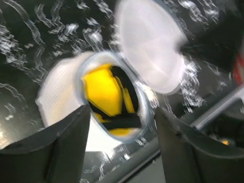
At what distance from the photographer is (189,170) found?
74 millimetres

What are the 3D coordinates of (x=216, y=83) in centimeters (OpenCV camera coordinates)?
(24.7, -2.1, 51.4)

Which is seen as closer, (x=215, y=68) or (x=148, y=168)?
(x=148, y=168)

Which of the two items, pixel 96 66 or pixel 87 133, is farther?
pixel 96 66

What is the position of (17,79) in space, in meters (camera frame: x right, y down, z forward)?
(-0.177, -0.020, 0.338)

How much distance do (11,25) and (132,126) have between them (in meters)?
0.26

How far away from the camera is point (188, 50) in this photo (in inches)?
9.00

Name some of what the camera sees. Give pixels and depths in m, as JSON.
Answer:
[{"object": "bra", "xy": [107, 91], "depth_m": 0.347}]

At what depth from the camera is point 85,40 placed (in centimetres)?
37.9

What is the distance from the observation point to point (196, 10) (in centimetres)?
48.1

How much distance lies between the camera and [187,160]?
7.6cm

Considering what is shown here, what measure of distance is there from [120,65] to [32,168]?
30.5cm

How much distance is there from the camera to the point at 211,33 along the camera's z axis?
0.20 meters

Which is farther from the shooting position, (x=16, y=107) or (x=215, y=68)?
(x=215, y=68)

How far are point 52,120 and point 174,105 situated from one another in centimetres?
26.9

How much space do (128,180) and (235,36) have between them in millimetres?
352

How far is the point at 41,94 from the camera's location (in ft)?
1.16

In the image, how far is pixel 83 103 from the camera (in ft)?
1.06
